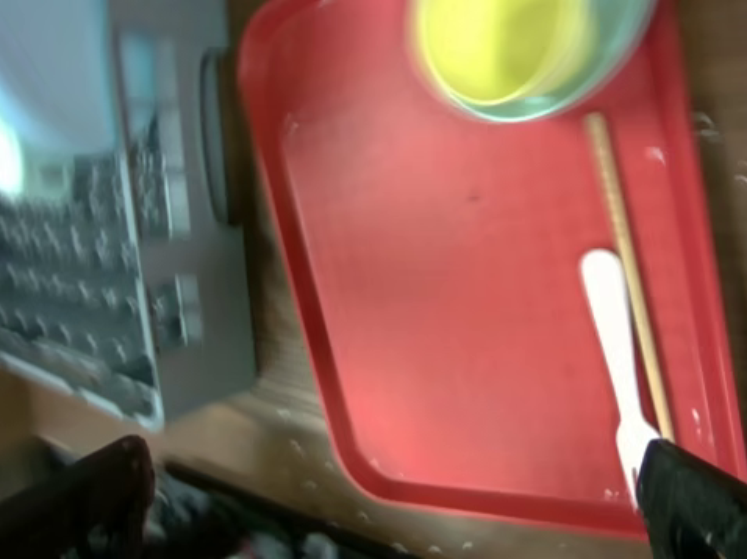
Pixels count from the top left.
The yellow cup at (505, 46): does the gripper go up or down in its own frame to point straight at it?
up

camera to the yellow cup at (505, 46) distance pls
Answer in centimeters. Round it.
22 cm

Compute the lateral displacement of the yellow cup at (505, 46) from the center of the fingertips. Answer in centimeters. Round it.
right by 5 cm

